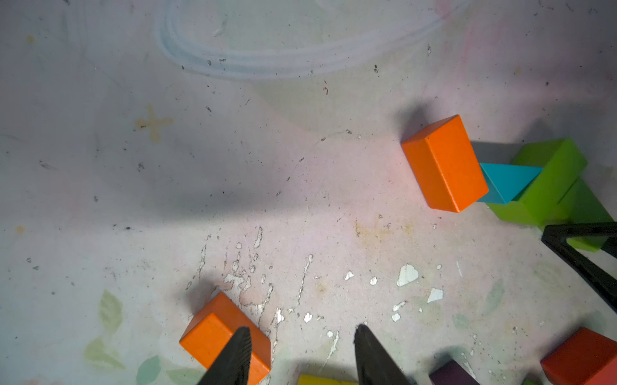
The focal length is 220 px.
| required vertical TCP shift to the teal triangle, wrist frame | Up by 3.0 centimeters |
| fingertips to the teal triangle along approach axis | 9.0 centimeters |
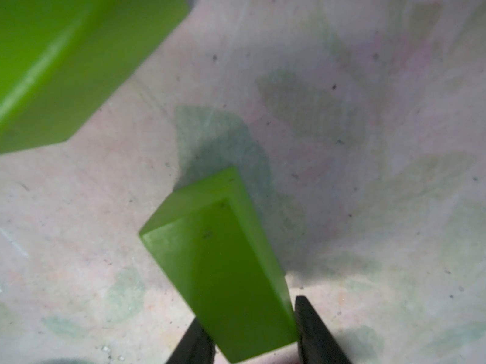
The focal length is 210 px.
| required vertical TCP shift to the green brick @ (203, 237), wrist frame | Up by 4.8 centimeters |
